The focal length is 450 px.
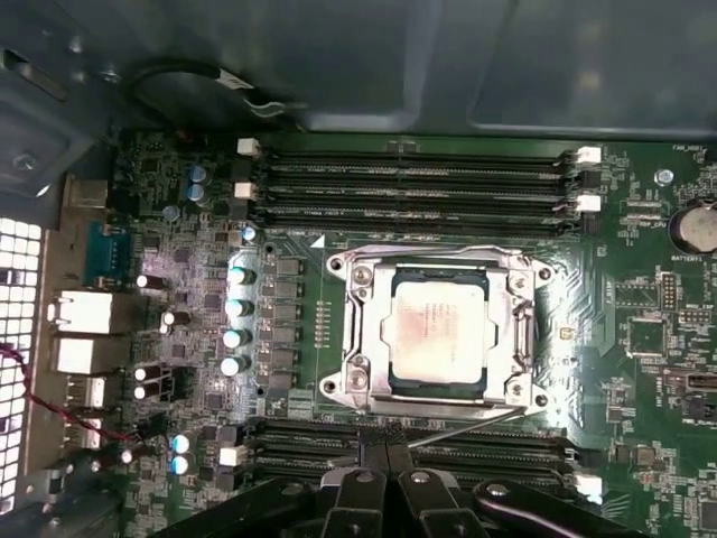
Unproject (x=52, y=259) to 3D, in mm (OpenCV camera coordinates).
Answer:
(-126, -6, 182)

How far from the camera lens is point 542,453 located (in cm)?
19.1

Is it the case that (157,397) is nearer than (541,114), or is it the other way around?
(541,114)

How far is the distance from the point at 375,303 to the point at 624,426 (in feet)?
0.398

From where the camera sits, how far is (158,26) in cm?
14.1

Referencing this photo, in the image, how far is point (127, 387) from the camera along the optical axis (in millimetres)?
208

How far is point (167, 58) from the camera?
0.157 metres

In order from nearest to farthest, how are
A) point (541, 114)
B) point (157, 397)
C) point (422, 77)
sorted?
point (422, 77), point (541, 114), point (157, 397)

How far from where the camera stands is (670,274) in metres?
0.196

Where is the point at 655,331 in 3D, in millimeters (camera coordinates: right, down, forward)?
(132, 25, 195)

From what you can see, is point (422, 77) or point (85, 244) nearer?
point (422, 77)

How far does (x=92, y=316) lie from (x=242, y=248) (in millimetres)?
69

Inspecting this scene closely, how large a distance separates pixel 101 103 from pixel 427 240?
143 mm

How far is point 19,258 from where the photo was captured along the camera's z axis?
6.62 inches

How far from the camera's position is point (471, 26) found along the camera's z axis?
131mm

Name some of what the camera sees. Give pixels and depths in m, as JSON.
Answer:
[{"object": "cpu cover", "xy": [364, 325], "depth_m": 0.198}, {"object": "thin locking lever", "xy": [440, 436], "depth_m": 0.195}, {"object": "green motherboard", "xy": [639, 337], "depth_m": 0.195}]

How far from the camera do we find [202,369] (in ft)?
0.679

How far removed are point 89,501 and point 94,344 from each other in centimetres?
7.4
